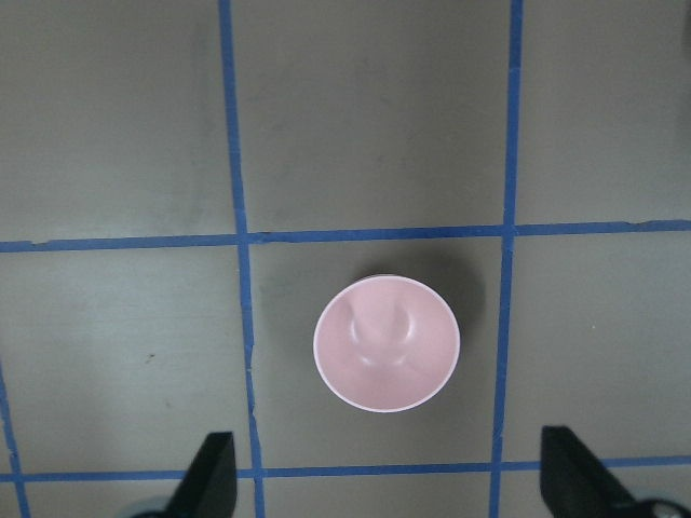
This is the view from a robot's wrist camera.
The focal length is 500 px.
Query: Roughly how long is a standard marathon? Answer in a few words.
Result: About 42 kilometres
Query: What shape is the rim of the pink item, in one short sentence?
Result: Its rim is round.
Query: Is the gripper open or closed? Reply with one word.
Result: Open
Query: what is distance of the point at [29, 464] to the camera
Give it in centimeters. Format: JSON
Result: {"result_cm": 49.8}
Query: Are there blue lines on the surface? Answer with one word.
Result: Yes
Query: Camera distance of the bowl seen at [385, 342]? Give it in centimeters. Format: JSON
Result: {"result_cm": 46.6}
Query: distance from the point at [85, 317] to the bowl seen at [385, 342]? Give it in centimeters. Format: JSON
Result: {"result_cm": 27.9}
